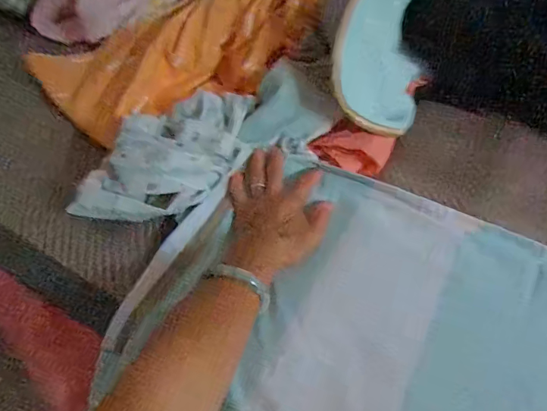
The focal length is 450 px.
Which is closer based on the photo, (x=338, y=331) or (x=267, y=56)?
(x=338, y=331)

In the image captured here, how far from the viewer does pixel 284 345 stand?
0.436 meters

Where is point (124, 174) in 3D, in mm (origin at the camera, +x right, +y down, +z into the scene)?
(-171, -36, 515)

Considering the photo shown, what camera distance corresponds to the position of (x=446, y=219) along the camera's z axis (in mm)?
514

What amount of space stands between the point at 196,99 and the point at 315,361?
36.4 centimetres

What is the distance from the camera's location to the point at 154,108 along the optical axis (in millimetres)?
628

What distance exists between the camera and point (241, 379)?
40.6 cm

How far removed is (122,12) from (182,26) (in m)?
0.133

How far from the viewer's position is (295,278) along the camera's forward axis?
47.7cm

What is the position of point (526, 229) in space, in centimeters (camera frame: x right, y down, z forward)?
(30.2, 2.9, 52.6)

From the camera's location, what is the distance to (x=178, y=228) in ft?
1.697

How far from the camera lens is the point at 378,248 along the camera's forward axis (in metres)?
0.501

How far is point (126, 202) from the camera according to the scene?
508 mm

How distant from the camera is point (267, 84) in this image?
598mm

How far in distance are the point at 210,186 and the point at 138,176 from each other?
8.3 cm

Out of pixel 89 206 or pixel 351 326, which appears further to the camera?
pixel 89 206

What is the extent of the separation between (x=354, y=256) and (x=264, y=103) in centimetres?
23.6

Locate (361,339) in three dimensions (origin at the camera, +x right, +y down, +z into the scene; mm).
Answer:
(88, 134, 444)

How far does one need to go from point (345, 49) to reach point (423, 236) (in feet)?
0.789

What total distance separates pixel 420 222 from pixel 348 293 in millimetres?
126

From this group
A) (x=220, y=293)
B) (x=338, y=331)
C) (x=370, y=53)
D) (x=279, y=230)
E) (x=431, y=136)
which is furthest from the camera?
(x=431, y=136)

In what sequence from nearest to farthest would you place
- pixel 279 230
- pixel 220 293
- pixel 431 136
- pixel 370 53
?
pixel 220 293 → pixel 279 230 → pixel 370 53 → pixel 431 136

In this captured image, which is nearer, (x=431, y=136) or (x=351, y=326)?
(x=351, y=326)
